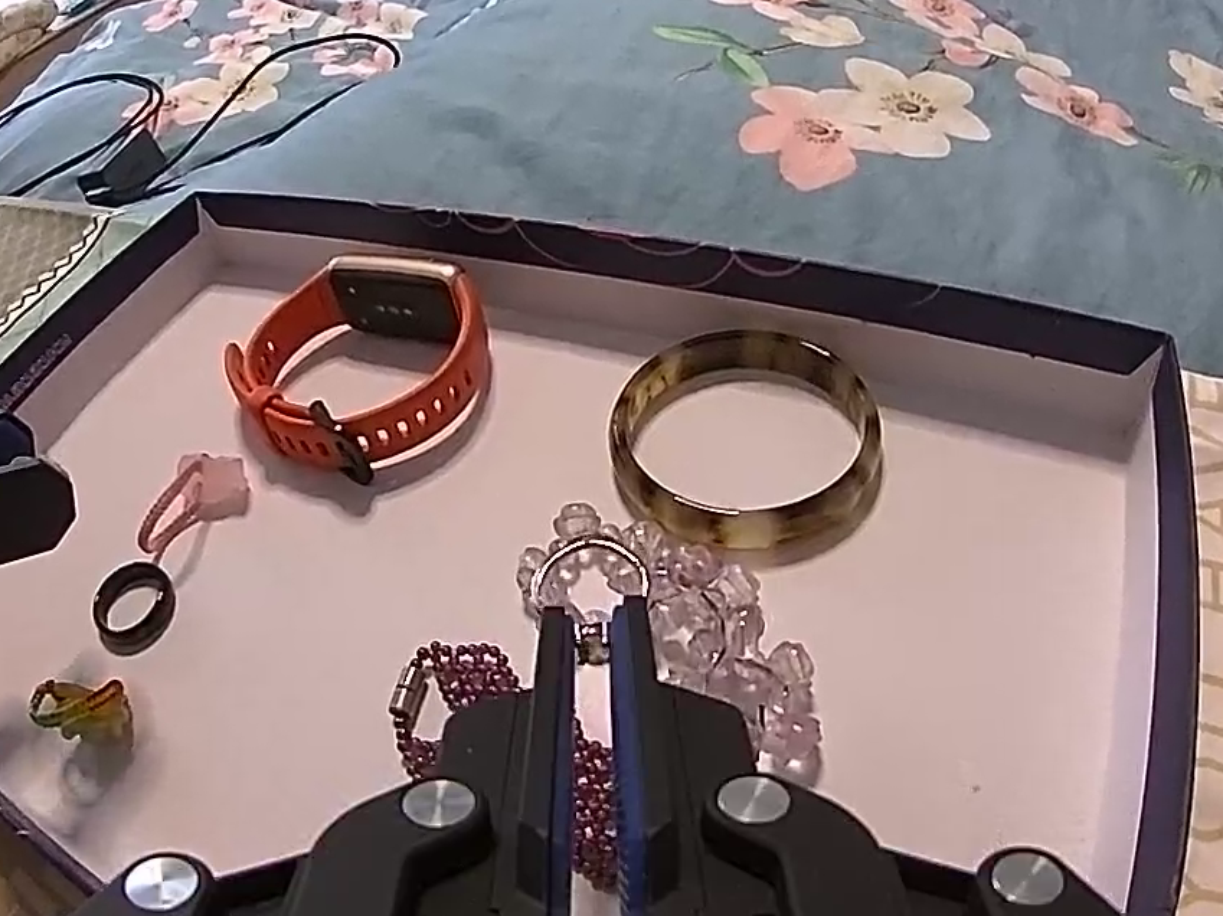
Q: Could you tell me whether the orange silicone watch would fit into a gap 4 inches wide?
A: Yes.
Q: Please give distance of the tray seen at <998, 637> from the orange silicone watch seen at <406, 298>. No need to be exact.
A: 7 inches.
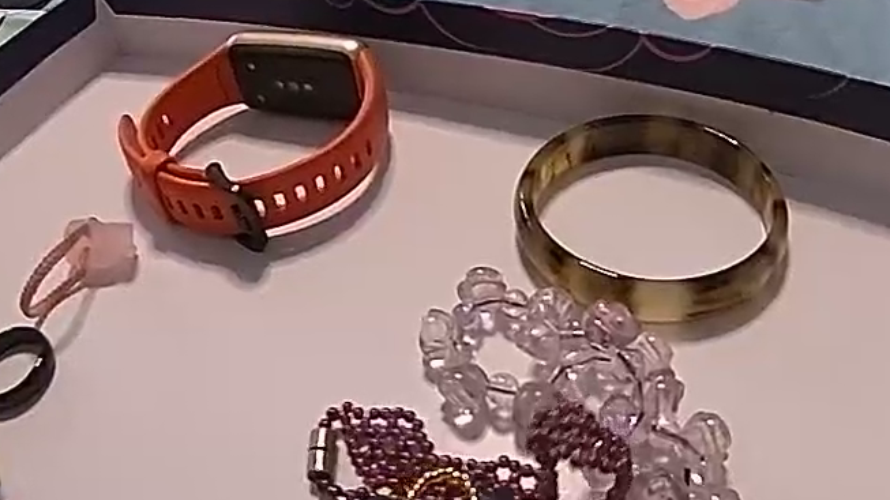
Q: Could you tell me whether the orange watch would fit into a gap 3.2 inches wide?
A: Yes.
